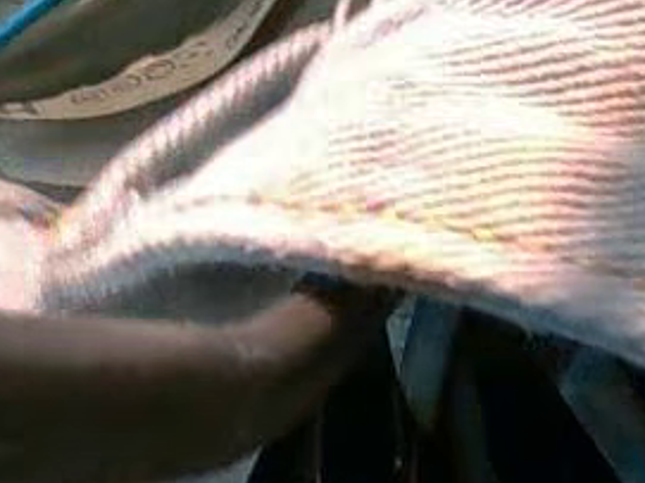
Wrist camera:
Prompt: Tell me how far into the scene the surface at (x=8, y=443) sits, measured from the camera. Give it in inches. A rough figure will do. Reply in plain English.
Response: Estimated at 3 inches.

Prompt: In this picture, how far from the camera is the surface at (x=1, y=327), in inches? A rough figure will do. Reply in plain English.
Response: Somewhere near 3 inches.

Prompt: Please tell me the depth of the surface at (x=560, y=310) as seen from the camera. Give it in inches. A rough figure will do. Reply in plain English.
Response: 2 inches, roughly.

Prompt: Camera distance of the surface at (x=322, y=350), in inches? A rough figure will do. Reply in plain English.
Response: Close to 3 inches.

